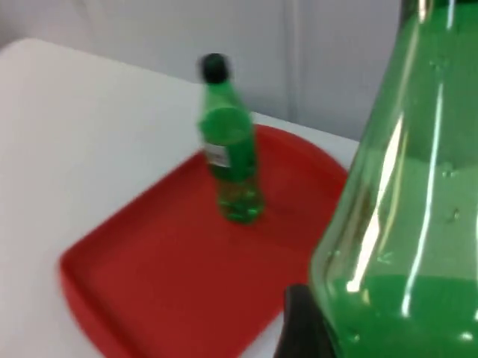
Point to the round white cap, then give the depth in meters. I don't see a round white cap.
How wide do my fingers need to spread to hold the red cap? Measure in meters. I can't answer that: there isn't a red cap in the photo.
